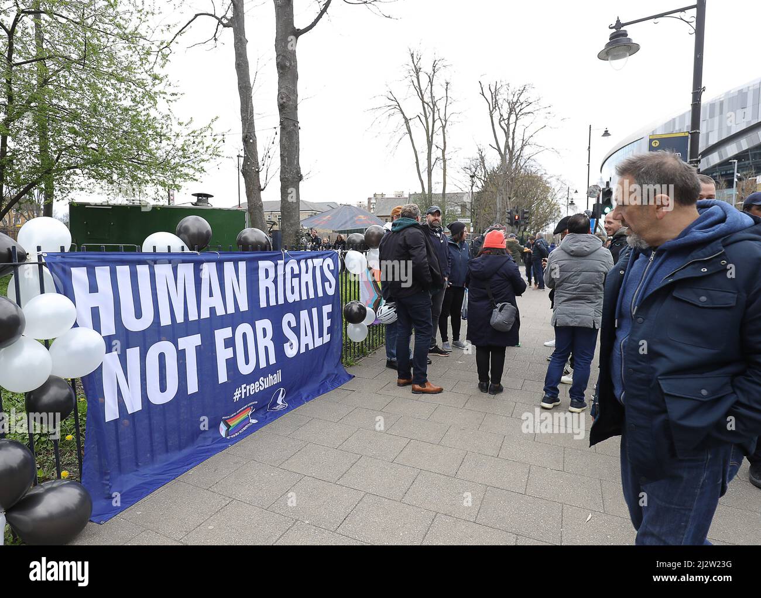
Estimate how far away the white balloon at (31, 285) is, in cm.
276.6
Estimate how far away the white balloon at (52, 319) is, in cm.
250.4
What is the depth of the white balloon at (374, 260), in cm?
727.0
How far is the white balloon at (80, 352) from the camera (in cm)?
262.9
